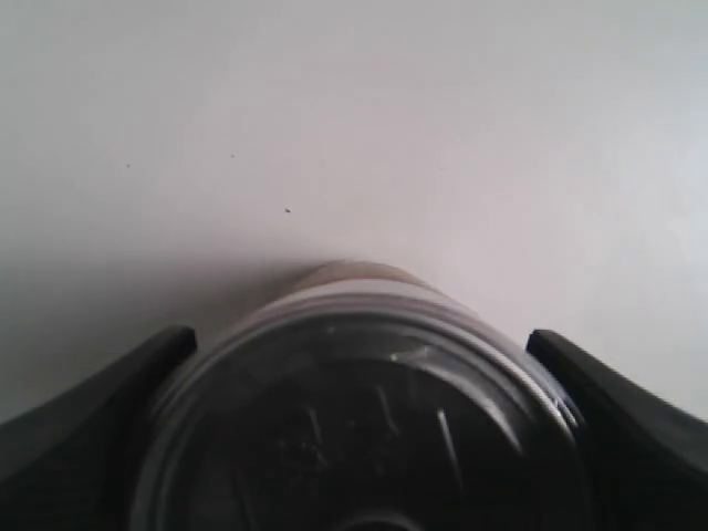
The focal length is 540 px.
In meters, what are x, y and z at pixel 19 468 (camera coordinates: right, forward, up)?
(-0.041, 0.067, -0.028)

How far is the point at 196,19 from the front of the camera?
0.203 m

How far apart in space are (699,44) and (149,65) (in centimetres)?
21.0

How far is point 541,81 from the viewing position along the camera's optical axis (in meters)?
0.211

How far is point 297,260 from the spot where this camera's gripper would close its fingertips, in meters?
0.097

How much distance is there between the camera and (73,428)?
0.077m

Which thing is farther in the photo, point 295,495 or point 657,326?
point 657,326

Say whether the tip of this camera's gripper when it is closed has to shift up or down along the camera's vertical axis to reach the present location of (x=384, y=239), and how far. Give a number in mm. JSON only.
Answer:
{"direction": "up", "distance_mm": 35}

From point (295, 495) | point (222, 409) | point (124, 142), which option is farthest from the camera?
point (124, 142)

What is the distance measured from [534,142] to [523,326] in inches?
2.85

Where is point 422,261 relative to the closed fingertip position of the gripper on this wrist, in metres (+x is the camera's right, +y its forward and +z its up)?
(0.026, 0.093, 0.026)

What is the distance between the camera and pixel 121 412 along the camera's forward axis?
0.090m

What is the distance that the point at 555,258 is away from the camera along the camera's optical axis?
0.216m

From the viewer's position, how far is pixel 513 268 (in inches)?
8.47

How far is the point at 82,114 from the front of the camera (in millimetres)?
203

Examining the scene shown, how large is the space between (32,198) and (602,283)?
0.723ft

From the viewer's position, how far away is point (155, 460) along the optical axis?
8.7 centimetres

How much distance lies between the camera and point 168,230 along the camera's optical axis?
0.207m

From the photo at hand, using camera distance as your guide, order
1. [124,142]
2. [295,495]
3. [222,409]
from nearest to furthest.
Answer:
[295,495] < [222,409] < [124,142]

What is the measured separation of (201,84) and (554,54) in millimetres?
134

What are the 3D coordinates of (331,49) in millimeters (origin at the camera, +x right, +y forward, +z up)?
(-8, 206, 73)

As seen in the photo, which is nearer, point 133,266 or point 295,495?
point 295,495

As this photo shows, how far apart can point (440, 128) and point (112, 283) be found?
0.138m

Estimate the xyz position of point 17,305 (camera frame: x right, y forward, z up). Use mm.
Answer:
(-126, 206, -24)

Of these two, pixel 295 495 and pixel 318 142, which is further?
pixel 318 142

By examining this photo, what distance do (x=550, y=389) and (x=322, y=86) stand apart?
15.1 cm

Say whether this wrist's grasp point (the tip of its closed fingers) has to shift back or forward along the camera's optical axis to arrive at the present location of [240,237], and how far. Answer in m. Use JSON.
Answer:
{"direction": "forward", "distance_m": 0.089}
